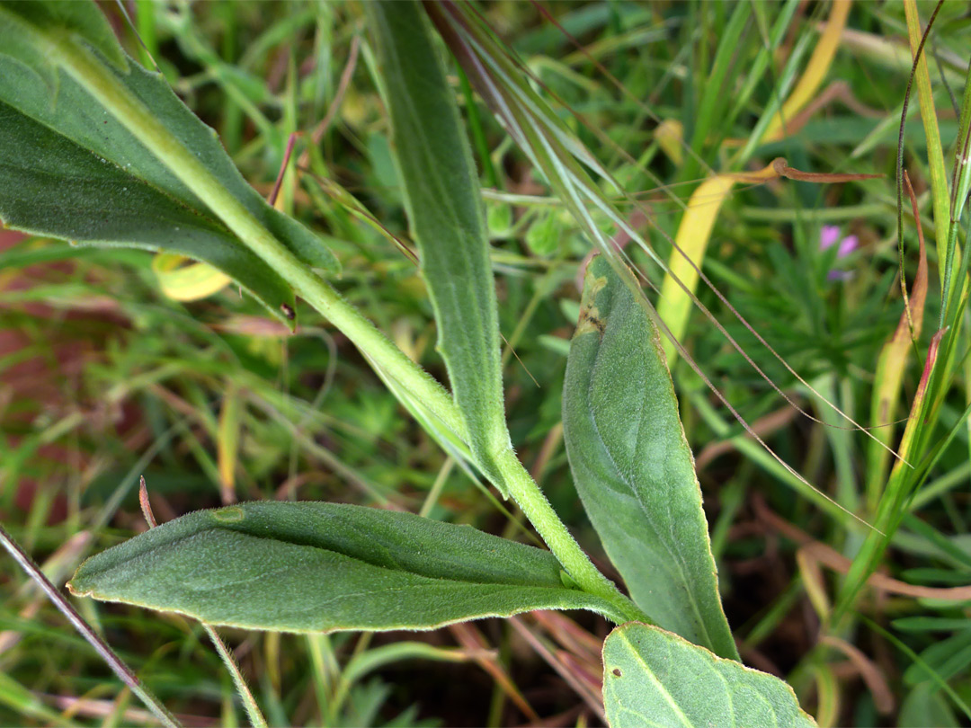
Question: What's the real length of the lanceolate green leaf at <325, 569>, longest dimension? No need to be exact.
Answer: 0.05 m

